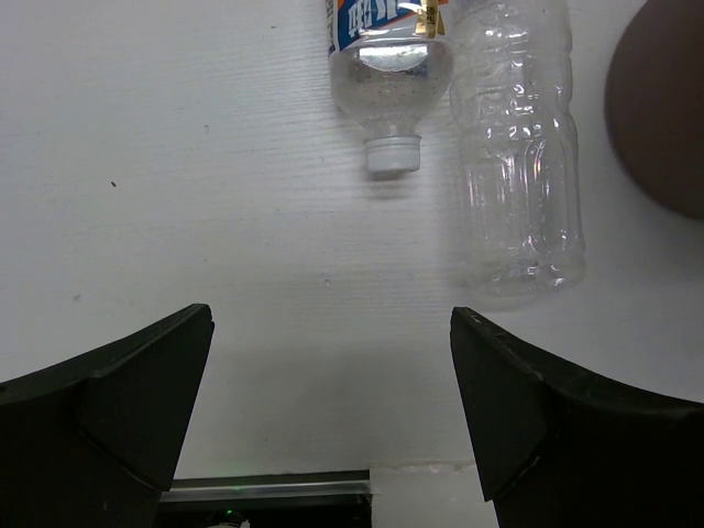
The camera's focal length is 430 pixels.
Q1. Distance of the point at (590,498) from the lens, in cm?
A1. 6.7

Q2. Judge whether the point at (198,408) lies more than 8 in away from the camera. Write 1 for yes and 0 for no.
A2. 1

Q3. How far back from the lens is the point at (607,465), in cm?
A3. 6.0

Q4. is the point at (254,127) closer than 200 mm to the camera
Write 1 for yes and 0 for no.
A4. 0

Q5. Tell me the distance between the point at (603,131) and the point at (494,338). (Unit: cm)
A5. 22.6

